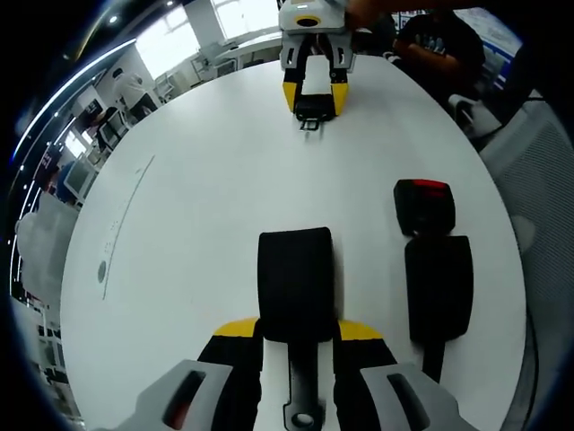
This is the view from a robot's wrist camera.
1. Tell me: the point at (146, 167) or the point at (388, 318), which is nearer the camera? Reply in plain English.
The point at (388, 318) is nearer.
2. Tell me: the point at (218, 295) or the point at (289, 150), which is nearer the camera? Reply in plain English.
The point at (218, 295) is nearer.
3. Tell me: the point at (404, 134) or the point at (159, 194), which is nearer the camera? Reply in plain English.
The point at (404, 134) is nearer.
4. What depth does the camera see the point at (224, 184) at? No need to be exact. Reply in plain English.
It's roughly 20 cm from the lens.
5. How far is the point at (224, 184) away from the point at (218, 295)? No need to be exact. Reply in plain English.
Around 12 cm.
6. Measure the point at (404, 134) to the point at (159, 194), straight line. No need to be exact. Reply in plain English.
That's roughly 34 cm.
